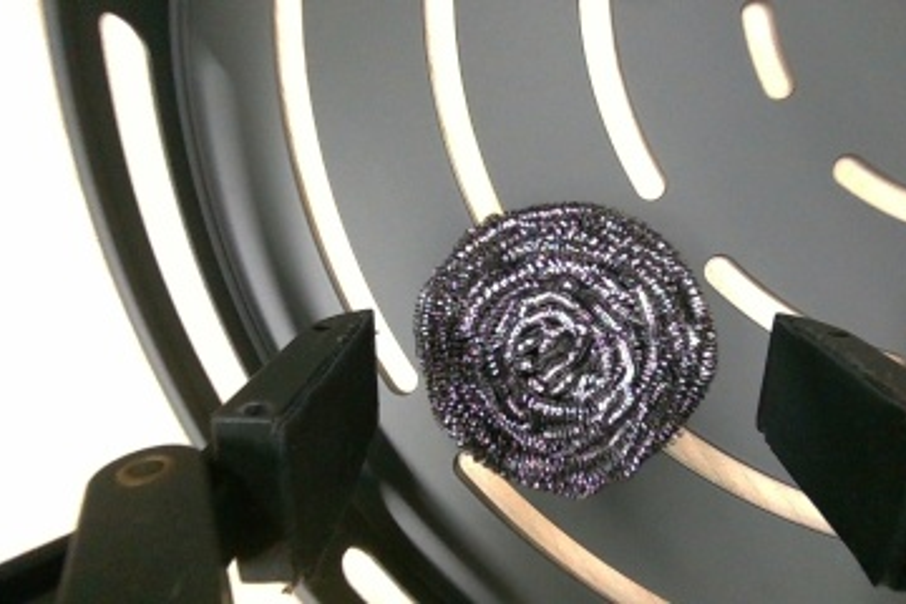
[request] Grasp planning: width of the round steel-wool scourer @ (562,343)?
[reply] roughly 6.0 cm
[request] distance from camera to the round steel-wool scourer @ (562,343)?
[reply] roughly 10.9 cm
